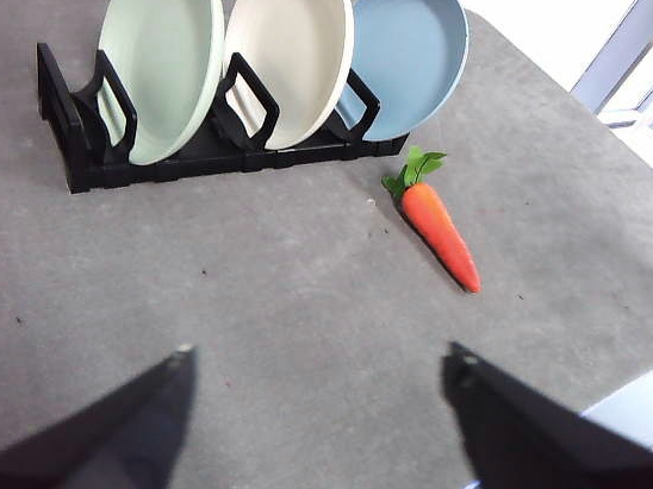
Q: What's the distance to the spot at column 259, row 254 from the camera position? Round it. Answer in a sentence.
A: The camera is 52 centimeters from the spot at column 259, row 254.
Q: Quick one: the spot at column 196, row 100 or the spot at column 188, row 151, which is farther out from the camera? Tell me briefly.
A: The spot at column 188, row 151 is further.
Q: How far is the spot at column 235, row 261 from where the picture was taken? Round it. Tell me briefly.
A: About 50 centimeters from the camera.
Q: Guess how far the spot at column 238, row 261 is from the lens. Round it. Answer in a sentence.
A: The camera is 50 centimeters from the spot at column 238, row 261.
Q: Camera distance of the spot at column 316, row 323? Round it. Tell me briefly.
A: It's 48 centimeters away.
Q: Estimate the distance between the camera and the spot at column 555, row 270. Round it. Tell me briefly.
A: Its depth is about 67 centimeters.
Q: How far do you reckon the spot at column 196, row 100 is from the spot at column 235, row 261? Round it. Tell me briefly.
A: They're about 15 centimeters apart.
